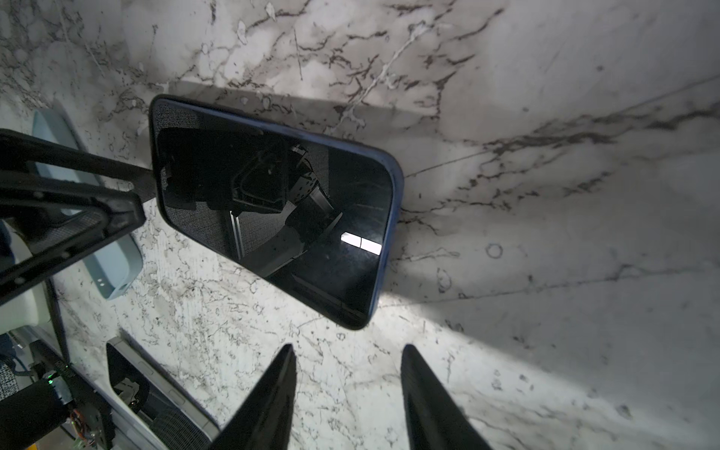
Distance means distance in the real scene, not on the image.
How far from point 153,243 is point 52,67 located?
0.532ft

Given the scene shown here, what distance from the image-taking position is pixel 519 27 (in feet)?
0.257

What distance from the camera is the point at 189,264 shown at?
0.177 metres

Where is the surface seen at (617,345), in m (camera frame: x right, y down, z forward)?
(0.089, 0.040, 0.084)

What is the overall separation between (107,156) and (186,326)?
5.45 inches

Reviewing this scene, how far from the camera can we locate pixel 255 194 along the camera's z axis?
0.388 feet

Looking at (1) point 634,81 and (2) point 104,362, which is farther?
(2) point 104,362

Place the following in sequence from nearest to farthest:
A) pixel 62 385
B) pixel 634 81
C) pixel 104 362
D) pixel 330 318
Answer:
pixel 634 81 → pixel 330 318 → pixel 104 362 → pixel 62 385

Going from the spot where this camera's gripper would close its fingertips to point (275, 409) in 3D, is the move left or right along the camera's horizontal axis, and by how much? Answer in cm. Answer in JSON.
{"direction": "left", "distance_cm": 1.9}

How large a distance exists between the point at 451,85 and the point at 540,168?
40mm

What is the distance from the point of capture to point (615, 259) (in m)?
0.080

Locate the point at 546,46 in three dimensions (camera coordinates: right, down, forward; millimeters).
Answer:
(60, -49, 77)

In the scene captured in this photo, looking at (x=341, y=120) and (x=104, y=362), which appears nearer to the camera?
(x=341, y=120)

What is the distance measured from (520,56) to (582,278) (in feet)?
0.234

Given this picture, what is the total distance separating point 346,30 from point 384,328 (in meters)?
0.123

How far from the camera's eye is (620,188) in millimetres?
76

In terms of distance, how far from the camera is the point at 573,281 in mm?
85

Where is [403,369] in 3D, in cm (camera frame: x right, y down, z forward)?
(2.0, 5.3, 9.3)

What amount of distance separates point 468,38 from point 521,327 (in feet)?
0.325

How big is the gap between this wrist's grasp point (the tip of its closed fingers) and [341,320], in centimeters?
1.8

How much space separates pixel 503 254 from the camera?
0.093 meters

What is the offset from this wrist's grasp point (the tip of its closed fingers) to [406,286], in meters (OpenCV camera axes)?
(0.026, -0.022, 0.017)

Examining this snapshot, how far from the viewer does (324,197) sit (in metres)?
0.101

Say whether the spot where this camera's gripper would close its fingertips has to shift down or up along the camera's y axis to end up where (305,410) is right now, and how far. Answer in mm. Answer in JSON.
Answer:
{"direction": "down", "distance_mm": 63}

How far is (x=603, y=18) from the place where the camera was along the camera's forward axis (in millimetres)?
70

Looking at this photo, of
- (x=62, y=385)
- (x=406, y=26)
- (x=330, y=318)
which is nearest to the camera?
(x=406, y=26)

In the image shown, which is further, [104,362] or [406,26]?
[104,362]
